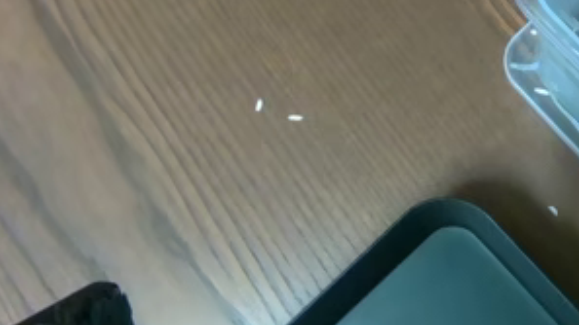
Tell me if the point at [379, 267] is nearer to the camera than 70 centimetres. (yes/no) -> yes
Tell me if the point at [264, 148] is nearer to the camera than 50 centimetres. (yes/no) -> yes
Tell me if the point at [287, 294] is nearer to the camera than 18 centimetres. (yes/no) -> no
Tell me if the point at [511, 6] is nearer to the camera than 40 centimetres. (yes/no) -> yes
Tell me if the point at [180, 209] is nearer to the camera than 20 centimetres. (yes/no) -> no
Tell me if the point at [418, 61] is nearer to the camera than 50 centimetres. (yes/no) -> yes
